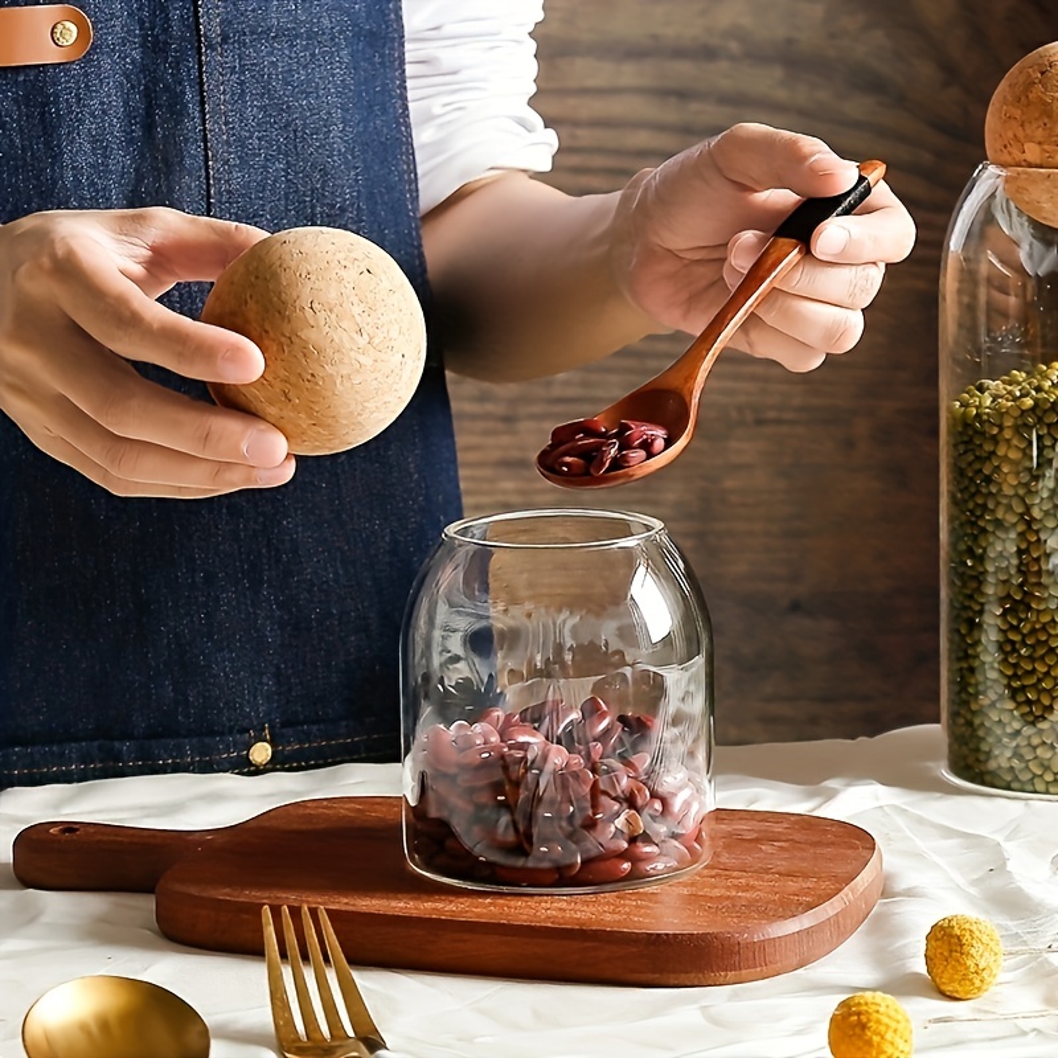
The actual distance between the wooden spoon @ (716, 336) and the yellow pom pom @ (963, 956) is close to 234 mm.
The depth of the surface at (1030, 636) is 890 mm.
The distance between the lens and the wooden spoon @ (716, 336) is 844 mm.
